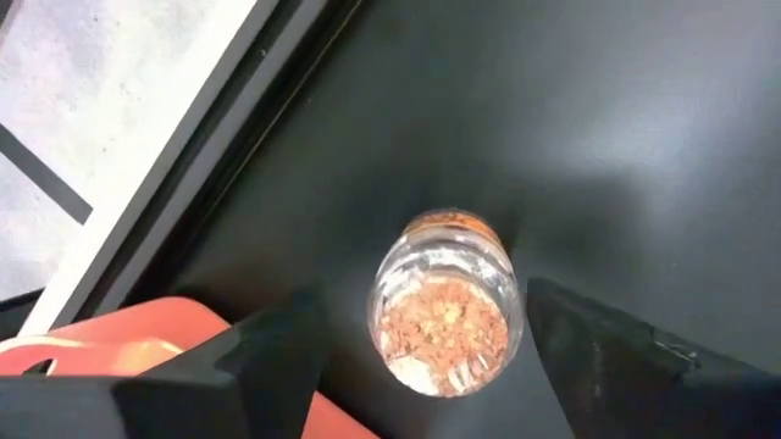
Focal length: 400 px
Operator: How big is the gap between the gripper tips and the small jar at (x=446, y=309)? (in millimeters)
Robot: 23 mm
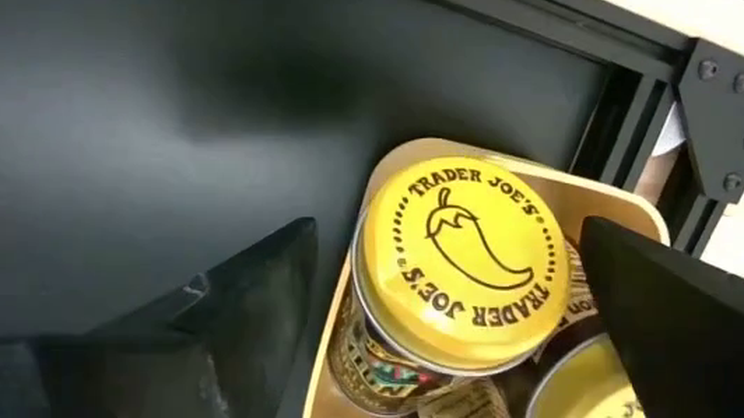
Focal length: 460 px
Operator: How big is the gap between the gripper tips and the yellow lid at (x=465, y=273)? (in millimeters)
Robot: 17 mm
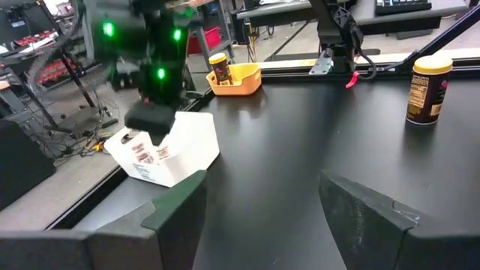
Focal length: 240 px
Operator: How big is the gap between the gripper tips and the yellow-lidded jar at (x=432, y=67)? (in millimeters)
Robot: 409 mm
